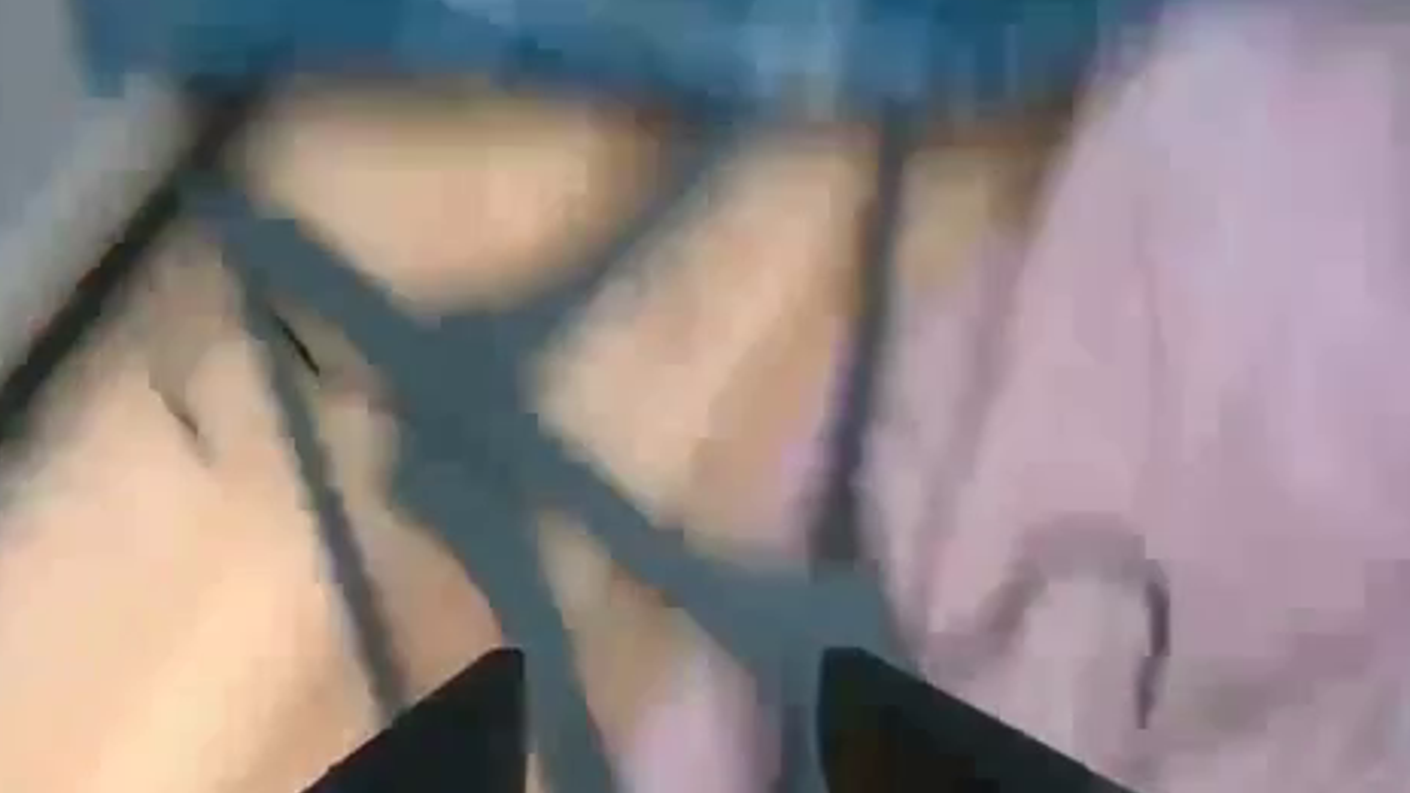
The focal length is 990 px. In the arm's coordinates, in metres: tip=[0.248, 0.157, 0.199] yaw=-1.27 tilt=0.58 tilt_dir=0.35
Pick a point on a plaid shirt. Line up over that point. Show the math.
Plaid shirt: pixel (791, 41)
Where the gripper would land: (648, 740)
Gap right in the picture ≈ 0.048 m
Gap up in the picture ≈ 0.224 m
Picture right, in the arm's axes = (cos(yaw), sin(yaw)) = (cos(-1.27), sin(-1.27)) = (0.296, -0.955)
Picture up, in the arm's axes = (-sin(yaw), cos(yaw)) = (0.955, 0.296)
Move = gap right * picture right + gap up * picture up = 0.048 * (0.296, -0.955) + 0.224 * (0.955, 0.296) = (0.228, 0.020) m
Target = tip + move = (0.248, 0.157) + (0.228, 0.020) = (0.476, 0.177) m
Length of the move = sqrt(0.228^2 + 0.020^2) = 0.229 m
Lined up before the move (within 0.02 m)? 0.229 >= 0.02, so no
